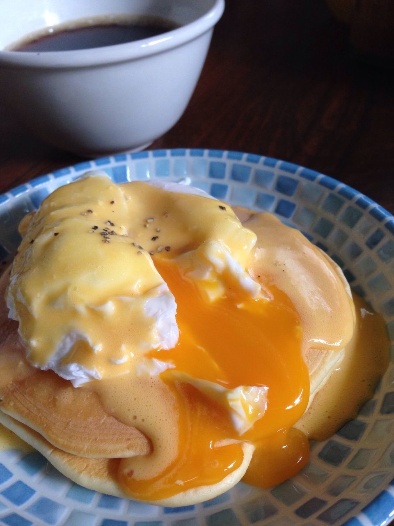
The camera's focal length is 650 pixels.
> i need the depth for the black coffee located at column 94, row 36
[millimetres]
345 millimetres
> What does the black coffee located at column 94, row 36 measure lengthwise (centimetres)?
8.8 centimetres
